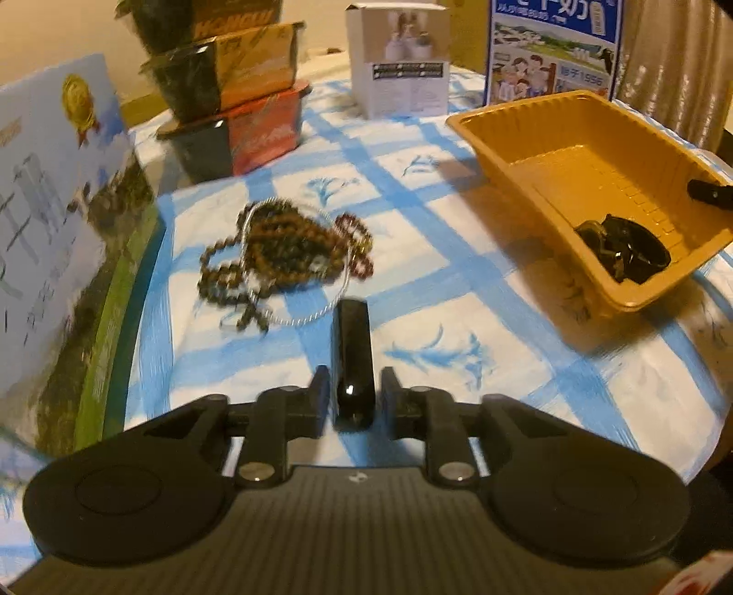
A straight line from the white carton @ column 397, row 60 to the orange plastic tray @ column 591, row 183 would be 31.4 centimetres long.
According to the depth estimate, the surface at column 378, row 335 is 20.5 centimetres from the camera.
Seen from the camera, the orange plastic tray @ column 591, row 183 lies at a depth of 29.2 centimetres.
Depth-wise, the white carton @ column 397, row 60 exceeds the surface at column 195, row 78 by 13.9 centimetres.
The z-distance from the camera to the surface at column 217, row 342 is 20.8 centimetres.
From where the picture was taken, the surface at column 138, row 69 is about 78.2 centimetres away.
